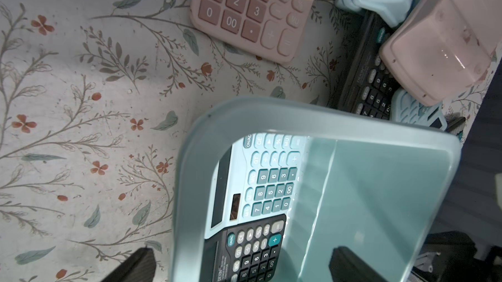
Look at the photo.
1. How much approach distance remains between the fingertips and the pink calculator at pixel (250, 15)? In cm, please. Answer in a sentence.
In the gripper's forward direction, the gap from the tips to the pink calculator at pixel (250, 15) measures 15.5cm.
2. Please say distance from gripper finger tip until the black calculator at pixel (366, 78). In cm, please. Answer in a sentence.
From the fingertips, the distance to the black calculator at pixel (366, 78) comes to 26.8cm.
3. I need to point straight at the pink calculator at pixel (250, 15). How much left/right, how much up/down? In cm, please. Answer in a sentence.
The horizontal and vertical correction to target the pink calculator at pixel (250, 15) is 1.1cm right and 11.5cm up.
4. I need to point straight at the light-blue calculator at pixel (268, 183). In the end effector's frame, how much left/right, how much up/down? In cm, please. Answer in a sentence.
The sideways and vertical offset from the gripper's axis to the light-blue calculator at pixel (268, 183) is 3.6cm right and 5.5cm down.
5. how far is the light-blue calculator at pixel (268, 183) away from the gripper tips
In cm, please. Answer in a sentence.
The light-blue calculator at pixel (268, 183) lies roughly 14.8cm from the fingertips.
